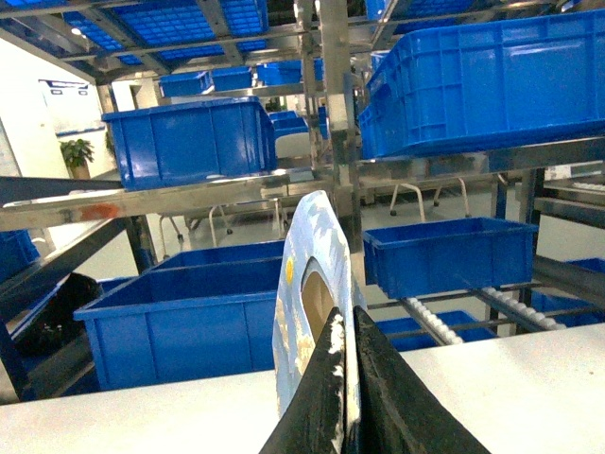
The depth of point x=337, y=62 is 21.2 inches.
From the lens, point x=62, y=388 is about 32.4 inches away.
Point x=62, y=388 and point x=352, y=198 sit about 29.9 inches from each other.
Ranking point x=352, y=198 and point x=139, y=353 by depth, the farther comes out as point x=139, y=353.
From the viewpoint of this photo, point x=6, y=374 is 26.3 inches away.
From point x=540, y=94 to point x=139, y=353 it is 32.7 inches.
